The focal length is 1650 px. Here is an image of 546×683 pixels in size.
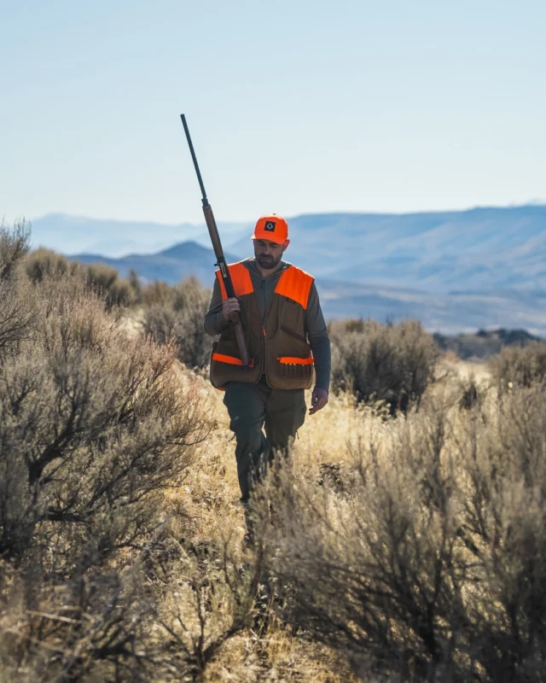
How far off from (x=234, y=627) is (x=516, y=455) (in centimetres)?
163

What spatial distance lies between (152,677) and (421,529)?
129cm

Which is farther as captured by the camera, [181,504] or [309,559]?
[181,504]

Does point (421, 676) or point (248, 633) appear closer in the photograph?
point (421, 676)

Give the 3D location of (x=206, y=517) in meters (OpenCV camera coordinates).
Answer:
(-0.44, 1.16, 10.91)

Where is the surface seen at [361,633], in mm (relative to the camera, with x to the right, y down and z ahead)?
(381, 1261, 7133)

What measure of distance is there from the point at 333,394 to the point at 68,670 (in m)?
16.7

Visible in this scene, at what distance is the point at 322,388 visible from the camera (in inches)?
425

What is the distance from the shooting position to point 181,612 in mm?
8039

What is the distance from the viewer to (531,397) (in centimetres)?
744

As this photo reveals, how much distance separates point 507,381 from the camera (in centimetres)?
2967

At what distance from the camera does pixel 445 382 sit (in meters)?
25.9

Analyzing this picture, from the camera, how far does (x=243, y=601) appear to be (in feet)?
25.4

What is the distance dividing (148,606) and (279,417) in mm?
4043

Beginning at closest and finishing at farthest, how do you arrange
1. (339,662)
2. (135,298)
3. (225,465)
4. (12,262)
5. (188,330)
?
1. (339,662)
2. (225,465)
3. (12,262)
4. (188,330)
5. (135,298)

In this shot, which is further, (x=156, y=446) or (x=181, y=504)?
(x=181, y=504)

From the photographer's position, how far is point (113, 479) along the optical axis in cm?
846

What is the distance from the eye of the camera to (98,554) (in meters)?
7.18

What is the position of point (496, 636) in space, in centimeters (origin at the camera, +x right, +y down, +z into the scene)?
(89, 118, 659)

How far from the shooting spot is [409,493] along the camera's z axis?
6891 mm

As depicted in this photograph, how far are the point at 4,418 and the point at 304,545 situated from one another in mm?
1752

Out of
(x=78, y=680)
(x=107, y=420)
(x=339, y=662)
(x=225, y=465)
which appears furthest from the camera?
(x=225, y=465)

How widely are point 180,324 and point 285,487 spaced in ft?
51.4
